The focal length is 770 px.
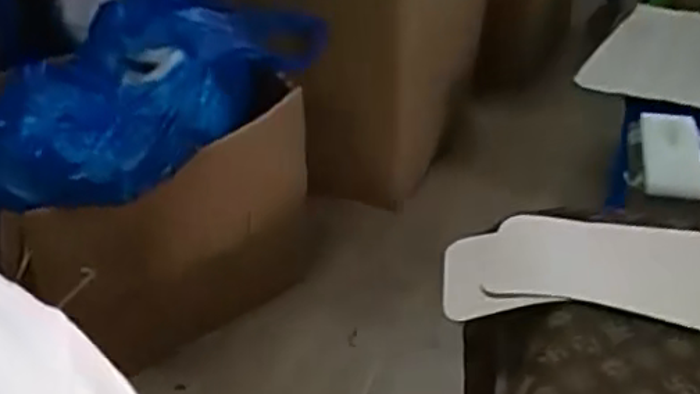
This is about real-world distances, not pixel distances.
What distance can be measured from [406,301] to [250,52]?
0.746 m

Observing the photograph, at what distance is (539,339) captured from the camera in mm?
615

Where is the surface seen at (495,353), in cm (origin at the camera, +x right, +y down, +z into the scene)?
(16.9, 18.2, 88.3)

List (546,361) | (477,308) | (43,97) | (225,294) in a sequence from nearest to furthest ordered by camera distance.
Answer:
1. (546,361)
2. (477,308)
3. (43,97)
4. (225,294)

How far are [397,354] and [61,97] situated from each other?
42.71 inches

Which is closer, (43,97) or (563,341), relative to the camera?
(563,341)

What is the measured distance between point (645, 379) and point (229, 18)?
1.101 meters

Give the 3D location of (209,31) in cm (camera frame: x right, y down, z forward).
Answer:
(-26.8, -31.0, 151.3)

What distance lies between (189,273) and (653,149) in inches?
48.86

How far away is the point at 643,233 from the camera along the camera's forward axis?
714 mm

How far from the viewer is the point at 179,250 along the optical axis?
1.834 meters

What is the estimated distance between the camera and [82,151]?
46.33 inches

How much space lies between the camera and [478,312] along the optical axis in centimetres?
66.3

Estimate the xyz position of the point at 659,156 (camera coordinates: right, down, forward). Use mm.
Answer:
(344, -43, 871)

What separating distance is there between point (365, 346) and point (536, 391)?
56.31 inches

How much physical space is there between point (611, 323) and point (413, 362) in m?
1.373

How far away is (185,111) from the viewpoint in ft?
4.609

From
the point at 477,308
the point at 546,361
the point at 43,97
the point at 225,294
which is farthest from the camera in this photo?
the point at 225,294

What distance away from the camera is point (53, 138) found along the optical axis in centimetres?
116.8

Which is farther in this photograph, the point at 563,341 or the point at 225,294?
the point at 225,294

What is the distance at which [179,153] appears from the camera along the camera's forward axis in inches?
50.07

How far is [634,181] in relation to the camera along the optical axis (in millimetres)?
893

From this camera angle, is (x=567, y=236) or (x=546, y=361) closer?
(x=546, y=361)
